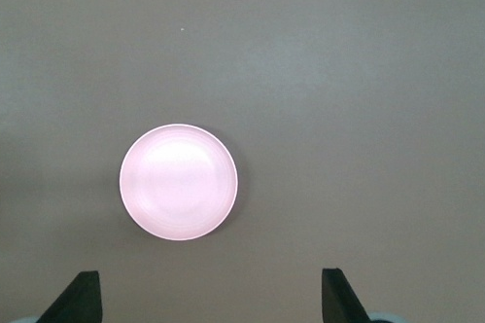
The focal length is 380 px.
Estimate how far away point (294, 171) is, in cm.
65.3
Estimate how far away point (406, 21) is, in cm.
63.8
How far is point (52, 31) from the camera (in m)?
0.63
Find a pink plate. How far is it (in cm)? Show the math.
Position in the image: (179, 182)
Endpoints: (120, 182), (237, 182)
Size in the image = 237 − 120 = 117 px
Actual size ≈ 19.8 cm
Depth = focal length × actual size ÷ size in the image = 380 × 19.8 ÷ 117 = 64.3 cm
